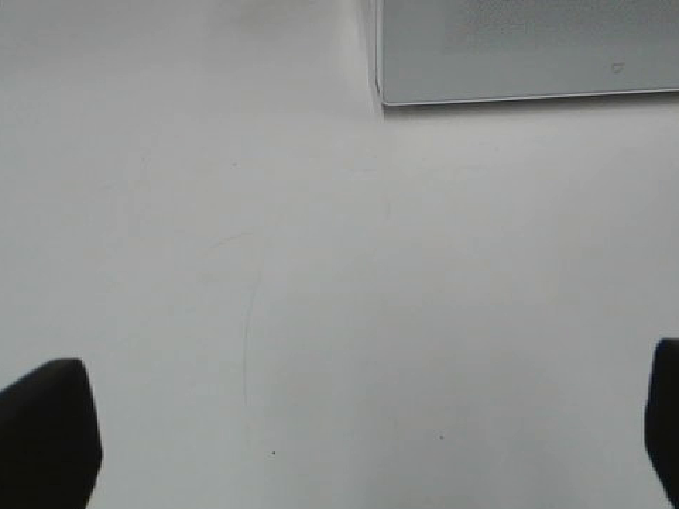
> How far does the surface at <439, 75> lie from the point of view of this shot?
51.2cm
> Roughly how far is the surface at <151, 422> from the surface at <499, 0> in the actual scene?
34.7cm
> Report the depth value at the surface at <62, 93>.
57.6cm
> 22cm — is the surface at <151, 422> closer than that to the camera? (yes/no)
no
> Which object has the greater depth, the surface at <590, 391> or the surface at <499, 0>?
the surface at <499, 0>
> How far away from the viewer does the surface at <113, 377> sit?
41.3cm
> Camera-to-surface at <305, 508> range?
36.1cm
